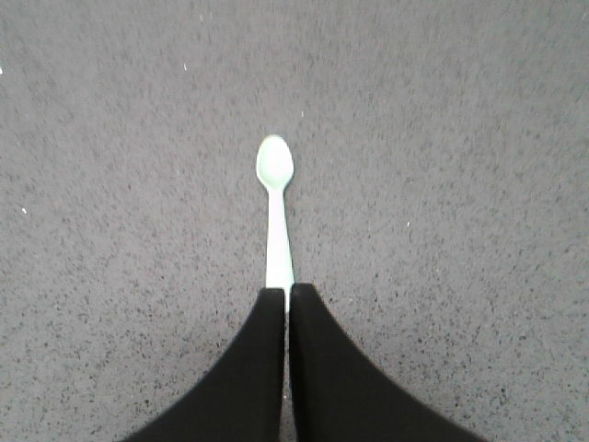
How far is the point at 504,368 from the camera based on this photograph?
1.054ft

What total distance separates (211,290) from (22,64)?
1.106 feet

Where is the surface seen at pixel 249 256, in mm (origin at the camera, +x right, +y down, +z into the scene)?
(-28, 44, 369)

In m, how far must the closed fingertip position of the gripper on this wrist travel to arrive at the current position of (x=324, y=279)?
0.240

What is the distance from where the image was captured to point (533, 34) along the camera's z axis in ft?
1.596

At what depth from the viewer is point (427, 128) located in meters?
0.428

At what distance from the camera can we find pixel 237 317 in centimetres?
34.5

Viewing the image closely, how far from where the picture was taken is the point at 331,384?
7.4 cm

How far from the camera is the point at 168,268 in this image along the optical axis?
0.366 m

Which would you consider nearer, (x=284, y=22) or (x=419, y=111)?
(x=419, y=111)

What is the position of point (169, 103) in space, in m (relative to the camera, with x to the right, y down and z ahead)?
(-0.114, -0.098, 0.454)

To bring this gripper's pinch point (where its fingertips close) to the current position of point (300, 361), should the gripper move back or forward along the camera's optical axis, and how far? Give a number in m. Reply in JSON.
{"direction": "back", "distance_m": 0.026}

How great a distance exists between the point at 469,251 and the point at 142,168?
0.955ft

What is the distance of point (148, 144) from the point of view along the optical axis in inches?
16.91

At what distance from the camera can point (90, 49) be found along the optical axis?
49.7cm

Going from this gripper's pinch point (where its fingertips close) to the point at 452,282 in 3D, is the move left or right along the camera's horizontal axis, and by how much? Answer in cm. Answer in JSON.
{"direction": "right", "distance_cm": 12.9}

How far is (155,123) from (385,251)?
0.248m

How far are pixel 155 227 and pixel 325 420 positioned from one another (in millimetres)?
342

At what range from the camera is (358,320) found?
0.340 metres

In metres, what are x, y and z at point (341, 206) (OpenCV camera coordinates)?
(0.049, 0.004, 0.389)

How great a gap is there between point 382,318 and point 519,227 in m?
0.140

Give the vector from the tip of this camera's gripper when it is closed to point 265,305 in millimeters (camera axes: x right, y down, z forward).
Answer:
(-5, -7, -17)

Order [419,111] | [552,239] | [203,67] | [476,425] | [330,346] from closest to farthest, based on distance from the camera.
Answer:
1. [330,346]
2. [476,425]
3. [552,239]
4. [419,111]
5. [203,67]

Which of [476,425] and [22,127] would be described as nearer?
[476,425]

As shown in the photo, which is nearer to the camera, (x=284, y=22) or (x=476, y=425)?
(x=476, y=425)

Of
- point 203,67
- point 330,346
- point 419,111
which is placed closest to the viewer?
point 330,346

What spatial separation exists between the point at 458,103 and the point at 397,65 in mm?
75
